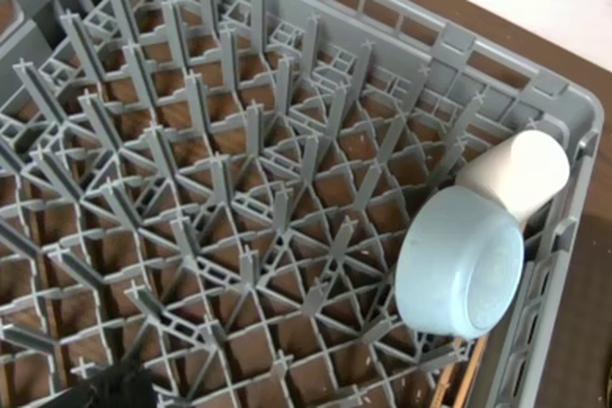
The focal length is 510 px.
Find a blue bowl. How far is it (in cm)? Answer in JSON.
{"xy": [459, 270], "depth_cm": 34.6}
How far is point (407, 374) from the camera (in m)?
0.418
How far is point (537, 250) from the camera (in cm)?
44.6
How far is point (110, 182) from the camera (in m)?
0.404
